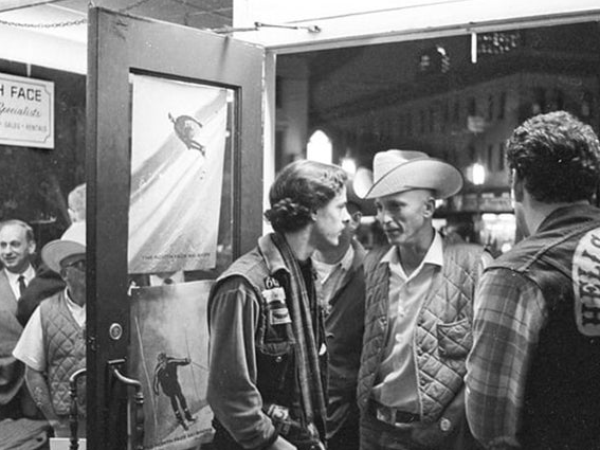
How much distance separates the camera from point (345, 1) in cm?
330

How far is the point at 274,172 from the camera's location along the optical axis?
3.51 m

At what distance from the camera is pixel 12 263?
14.8 ft

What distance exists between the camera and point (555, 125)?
9.01 ft

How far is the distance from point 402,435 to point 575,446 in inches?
24.5

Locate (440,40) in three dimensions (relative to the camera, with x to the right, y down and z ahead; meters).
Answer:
(0.46, -0.60, 3.07)

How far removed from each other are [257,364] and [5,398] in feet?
5.97

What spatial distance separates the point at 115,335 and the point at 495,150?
131 centimetres

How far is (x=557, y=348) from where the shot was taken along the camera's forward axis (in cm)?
259

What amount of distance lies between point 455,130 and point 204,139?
0.93 m

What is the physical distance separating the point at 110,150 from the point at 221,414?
1.01m

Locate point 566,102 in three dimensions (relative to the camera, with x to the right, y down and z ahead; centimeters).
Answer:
(78, -36, 275)

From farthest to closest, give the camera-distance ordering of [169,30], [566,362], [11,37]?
[11,37], [169,30], [566,362]

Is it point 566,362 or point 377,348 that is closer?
point 566,362

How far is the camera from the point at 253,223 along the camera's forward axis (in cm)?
349

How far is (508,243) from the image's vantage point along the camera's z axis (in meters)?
2.82

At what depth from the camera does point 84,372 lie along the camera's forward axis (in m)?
3.18

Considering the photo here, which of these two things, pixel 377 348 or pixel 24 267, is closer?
pixel 377 348

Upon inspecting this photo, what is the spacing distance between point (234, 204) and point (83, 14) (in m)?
1.44

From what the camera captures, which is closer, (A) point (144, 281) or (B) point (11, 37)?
(A) point (144, 281)

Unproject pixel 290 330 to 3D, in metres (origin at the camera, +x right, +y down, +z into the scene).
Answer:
(-0.03, 0.36, 3.19)

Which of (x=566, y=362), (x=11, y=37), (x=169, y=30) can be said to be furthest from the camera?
(x=11, y=37)

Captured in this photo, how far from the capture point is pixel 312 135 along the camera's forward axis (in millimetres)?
3351
